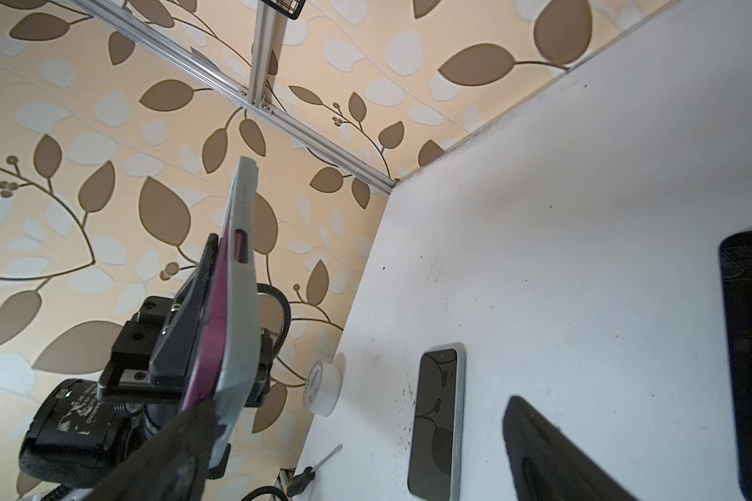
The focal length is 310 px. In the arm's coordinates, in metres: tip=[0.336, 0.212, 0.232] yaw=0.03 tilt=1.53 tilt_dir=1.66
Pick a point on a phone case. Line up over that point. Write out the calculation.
Phone case: pixel (458, 347)
Spot straight below the gripper: below the picture
Offset right in the picture ≈ -0.109 m
Offset up in the picture ≈ 0.210 m
Picture right, in the arm's axes = (cos(yaw), sin(yaw)) = (cos(0.03), sin(0.03)) = (1.000, 0.030)
Picture up, in the arm's axes = (-sin(yaw), cos(yaw)) = (-0.030, 1.000)
Move = offset right · picture right + offset up · picture up = -0.109 · (1.000, 0.030) + 0.210 · (-0.030, 1.000) = (-0.115, 0.207) m
Goal = tip + move = (0.336, 0.212) + (-0.115, 0.207) = (0.221, 0.419) m
Length of the move = √((-0.115)² + 0.207²) = 0.237 m
Already lined up (within 0.02 m)? 0.237 ≥ 0.02, so no
